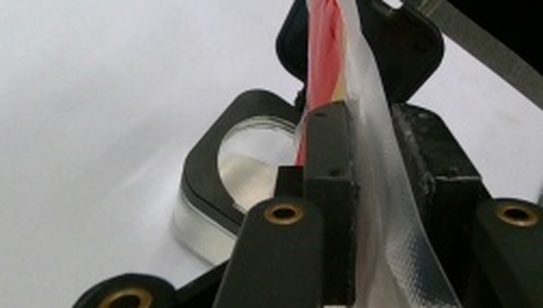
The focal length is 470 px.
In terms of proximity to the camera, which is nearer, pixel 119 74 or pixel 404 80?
pixel 404 80

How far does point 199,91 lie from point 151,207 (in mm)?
91

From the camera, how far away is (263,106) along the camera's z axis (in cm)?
24.9

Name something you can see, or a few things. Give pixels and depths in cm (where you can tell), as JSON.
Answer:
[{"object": "open container", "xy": [238, 173], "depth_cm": 32.0}, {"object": "sachet", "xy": [373, 201]}]

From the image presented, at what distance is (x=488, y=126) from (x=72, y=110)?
0.33 m

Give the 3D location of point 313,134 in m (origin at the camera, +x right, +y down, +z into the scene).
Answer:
(0.009, -0.004, 0.095)

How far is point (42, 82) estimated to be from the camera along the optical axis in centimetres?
31.2

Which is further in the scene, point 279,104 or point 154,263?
point 154,263

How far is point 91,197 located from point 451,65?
1.053 feet

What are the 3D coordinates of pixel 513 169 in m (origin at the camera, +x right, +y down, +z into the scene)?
(0.210, 0.013, 0.385)

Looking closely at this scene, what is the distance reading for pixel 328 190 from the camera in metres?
0.08

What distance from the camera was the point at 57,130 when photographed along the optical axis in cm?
30.1

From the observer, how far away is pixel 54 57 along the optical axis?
0.32m

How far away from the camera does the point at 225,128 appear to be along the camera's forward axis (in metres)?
0.24

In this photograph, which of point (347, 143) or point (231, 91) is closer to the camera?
point (347, 143)

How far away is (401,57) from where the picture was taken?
207 mm

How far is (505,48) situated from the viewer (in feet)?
4.14

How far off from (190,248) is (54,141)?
105 mm
